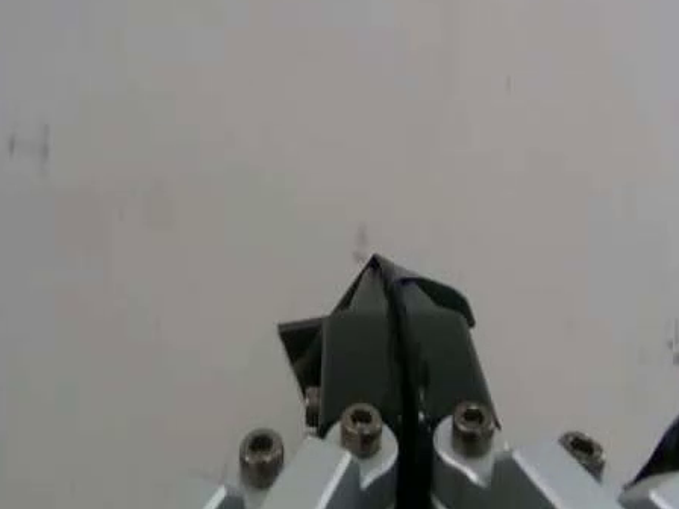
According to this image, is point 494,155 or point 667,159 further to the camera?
point 667,159

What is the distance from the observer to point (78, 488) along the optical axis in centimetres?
35.9

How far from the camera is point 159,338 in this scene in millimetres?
393

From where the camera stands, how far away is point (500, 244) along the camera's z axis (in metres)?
0.575

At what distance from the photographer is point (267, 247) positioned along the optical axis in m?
0.441

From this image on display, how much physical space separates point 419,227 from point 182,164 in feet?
0.792

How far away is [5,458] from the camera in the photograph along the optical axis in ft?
1.114

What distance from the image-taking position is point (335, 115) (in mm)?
479

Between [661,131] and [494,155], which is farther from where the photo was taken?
[661,131]

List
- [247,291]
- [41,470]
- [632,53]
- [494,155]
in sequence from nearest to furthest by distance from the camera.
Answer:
[41,470] → [247,291] → [494,155] → [632,53]

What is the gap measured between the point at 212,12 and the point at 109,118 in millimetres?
110

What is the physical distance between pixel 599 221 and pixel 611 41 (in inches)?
7.47

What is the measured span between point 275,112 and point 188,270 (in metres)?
0.131

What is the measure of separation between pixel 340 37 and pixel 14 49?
26.9 centimetres

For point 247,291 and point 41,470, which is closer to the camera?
point 41,470

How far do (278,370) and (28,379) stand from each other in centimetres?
19.1

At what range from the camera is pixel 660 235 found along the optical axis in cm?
73.1

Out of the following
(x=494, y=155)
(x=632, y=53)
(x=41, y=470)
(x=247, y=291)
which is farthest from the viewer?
(x=632, y=53)

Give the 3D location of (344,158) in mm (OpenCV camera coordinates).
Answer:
(6, -69, 482)

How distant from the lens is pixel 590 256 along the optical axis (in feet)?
2.135

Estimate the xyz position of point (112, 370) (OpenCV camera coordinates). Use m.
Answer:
(-0.174, 0.067, 0.376)

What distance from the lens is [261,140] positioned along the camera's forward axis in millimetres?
443

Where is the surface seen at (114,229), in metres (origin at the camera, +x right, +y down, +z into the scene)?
(-0.173, -0.014, 0.382)
